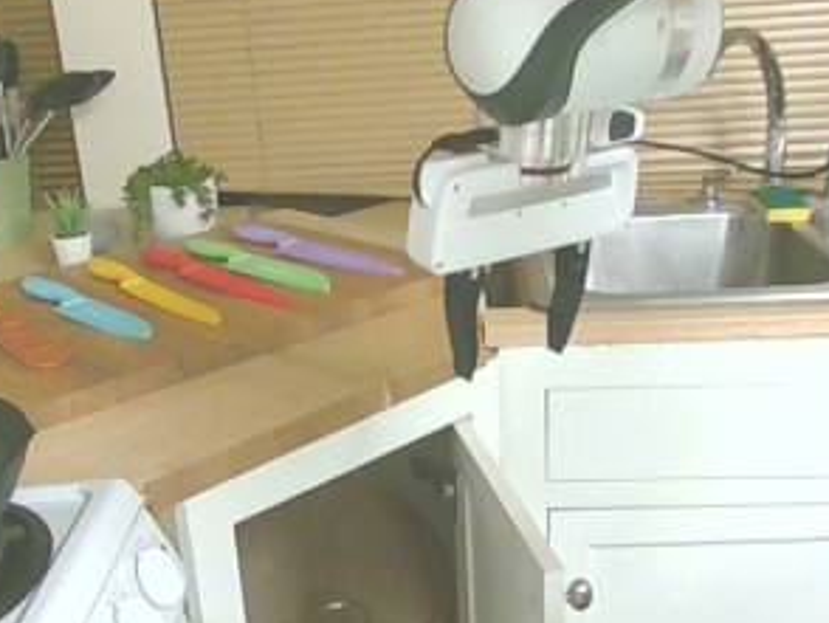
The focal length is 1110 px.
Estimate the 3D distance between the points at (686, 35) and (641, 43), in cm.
3.6
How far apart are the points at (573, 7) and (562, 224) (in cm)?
26.6
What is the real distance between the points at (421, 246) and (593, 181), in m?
0.155
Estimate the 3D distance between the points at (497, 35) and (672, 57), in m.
0.120
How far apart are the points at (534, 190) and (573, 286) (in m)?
0.104
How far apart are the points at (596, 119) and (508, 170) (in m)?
0.071
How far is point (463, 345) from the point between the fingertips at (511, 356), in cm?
5.6
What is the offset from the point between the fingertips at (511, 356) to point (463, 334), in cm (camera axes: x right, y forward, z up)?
-4.3, -4.2, 1.7
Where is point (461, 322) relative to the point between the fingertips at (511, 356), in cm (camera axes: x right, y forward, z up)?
-4.5, -4.5, 2.6
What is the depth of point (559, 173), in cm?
80.9
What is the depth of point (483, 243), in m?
0.814
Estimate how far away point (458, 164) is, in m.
0.780
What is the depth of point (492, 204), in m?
0.807
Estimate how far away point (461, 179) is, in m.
0.780
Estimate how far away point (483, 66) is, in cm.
64.9
